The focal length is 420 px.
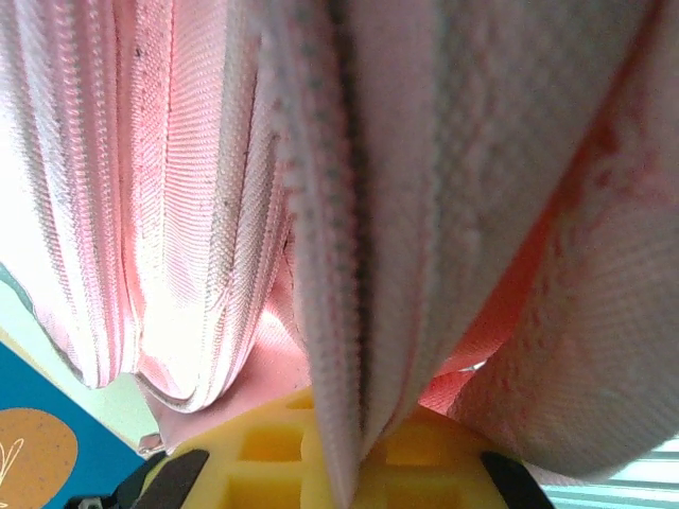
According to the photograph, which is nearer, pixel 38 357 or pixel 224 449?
pixel 224 449

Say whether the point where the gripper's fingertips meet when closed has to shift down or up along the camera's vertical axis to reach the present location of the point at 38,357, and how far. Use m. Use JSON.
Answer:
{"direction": "down", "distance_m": 0.140}

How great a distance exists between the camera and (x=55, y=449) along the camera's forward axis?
25.79 inches

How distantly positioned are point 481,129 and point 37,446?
2.736 ft

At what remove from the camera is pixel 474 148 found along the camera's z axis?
4.6 cm

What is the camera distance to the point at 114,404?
28.08 inches

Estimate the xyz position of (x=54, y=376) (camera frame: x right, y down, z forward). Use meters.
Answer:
(-0.473, 0.205, 0.691)

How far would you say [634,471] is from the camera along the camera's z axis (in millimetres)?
258

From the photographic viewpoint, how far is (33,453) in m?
0.641

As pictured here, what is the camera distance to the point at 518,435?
2.56 inches

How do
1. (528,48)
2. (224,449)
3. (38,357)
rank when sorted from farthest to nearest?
1. (38,357)
2. (224,449)
3. (528,48)

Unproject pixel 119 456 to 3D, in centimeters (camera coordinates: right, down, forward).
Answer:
(-36.4, 33.7, 68.9)

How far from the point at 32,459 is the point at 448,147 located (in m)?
0.831

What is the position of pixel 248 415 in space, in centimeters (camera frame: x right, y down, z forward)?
(-1.6, 2.9, 7.5)

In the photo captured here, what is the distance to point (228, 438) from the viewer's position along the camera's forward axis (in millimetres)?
67

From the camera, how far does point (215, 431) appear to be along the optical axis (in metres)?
0.069

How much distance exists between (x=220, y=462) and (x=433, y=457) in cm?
3.2

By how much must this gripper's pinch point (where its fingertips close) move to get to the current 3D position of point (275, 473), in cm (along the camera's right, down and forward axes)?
(-1.0, -0.3, -3.5)

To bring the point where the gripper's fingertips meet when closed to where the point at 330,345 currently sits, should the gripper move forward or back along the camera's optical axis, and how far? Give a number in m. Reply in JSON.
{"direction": "back", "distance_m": 0.040}

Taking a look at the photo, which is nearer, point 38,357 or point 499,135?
point 499,135

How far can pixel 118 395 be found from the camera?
722 mm

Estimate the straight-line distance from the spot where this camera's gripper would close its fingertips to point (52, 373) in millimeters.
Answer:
784

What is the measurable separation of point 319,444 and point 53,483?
78.9cm

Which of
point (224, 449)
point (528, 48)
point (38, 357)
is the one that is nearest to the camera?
point (528, 48)

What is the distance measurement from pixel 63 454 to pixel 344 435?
80.0 centimetres

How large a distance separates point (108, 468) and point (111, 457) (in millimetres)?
16

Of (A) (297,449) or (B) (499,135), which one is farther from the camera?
(A) (297,449)
